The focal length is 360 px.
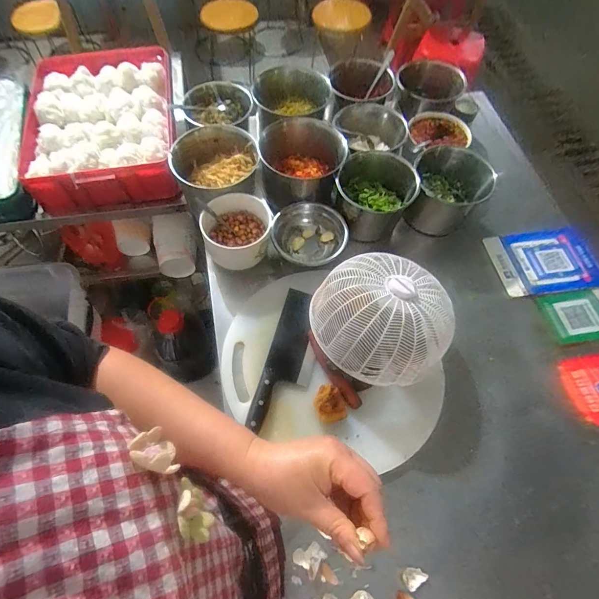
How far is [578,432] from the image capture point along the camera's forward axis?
0.651 metres

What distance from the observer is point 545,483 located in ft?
1.965

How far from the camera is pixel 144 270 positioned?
1.171m

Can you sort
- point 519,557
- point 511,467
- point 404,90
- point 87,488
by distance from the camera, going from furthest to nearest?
point 404,90, point 511,467, point 519,557, point 87,488

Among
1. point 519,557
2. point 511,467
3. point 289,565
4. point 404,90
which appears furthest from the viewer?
point 404,90

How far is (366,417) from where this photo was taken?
23.73 inches

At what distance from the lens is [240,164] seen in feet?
2.625

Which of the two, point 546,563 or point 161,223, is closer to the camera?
point 546,563

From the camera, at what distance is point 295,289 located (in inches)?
28.71

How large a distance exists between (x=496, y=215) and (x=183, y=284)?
3.359 feet

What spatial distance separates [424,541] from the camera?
53.2cm

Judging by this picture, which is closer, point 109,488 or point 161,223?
point 109,488

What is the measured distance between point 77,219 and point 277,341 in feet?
2.137

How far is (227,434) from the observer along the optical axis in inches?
12.50

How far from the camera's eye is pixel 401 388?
0.631m

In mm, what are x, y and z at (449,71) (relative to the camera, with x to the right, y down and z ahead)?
(341, -527, 950)

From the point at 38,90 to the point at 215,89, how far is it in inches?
21.52

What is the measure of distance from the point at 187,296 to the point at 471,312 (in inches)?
40.04

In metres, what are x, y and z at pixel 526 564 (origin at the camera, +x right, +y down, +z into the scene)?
(0.331, 0.392, 0.535)

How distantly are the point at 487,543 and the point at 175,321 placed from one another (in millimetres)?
957

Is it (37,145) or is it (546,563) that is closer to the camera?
(546,563)

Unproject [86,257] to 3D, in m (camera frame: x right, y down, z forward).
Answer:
(-0.709, -0.137, 1.135)

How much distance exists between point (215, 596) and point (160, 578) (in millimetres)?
73
